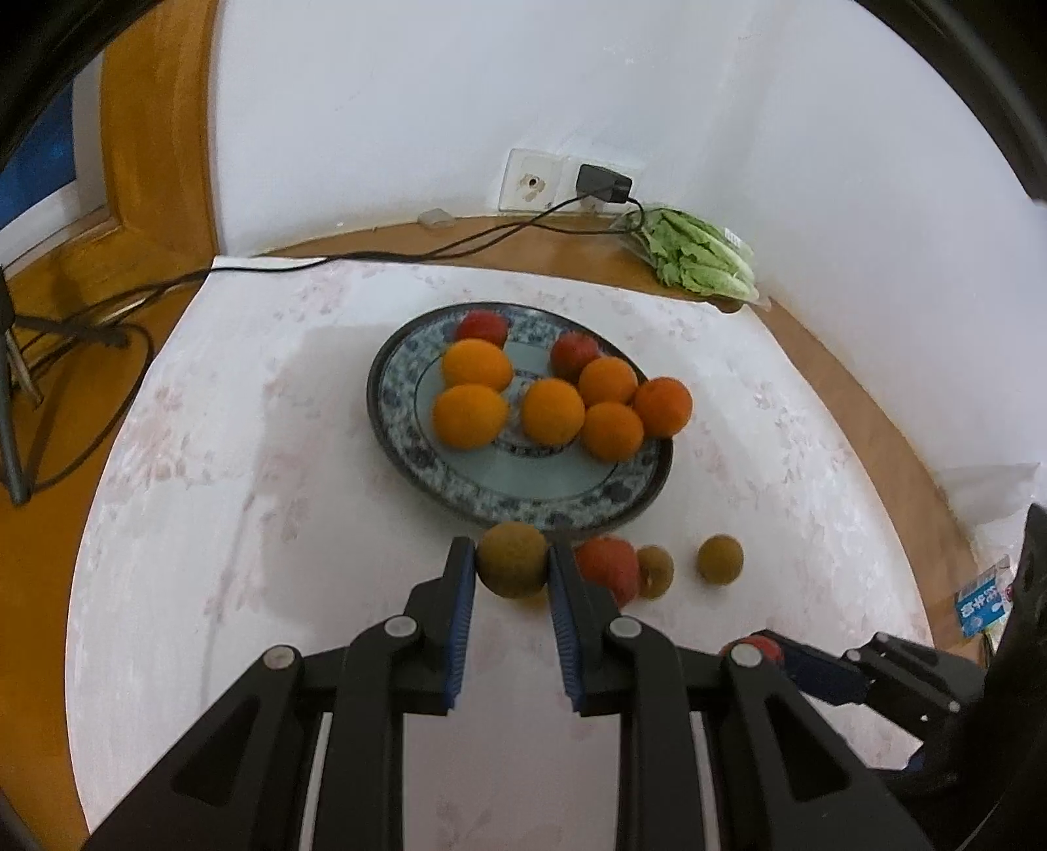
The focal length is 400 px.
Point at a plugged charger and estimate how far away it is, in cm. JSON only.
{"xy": [606, 183], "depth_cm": 43.0}
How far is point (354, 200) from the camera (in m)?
0.34
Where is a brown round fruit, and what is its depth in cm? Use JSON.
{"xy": [512, 558], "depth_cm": 11.3}
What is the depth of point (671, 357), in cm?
31.7
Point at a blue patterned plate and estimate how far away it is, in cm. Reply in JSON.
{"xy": [458, 486], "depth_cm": 18.5}
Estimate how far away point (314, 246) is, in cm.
32.6
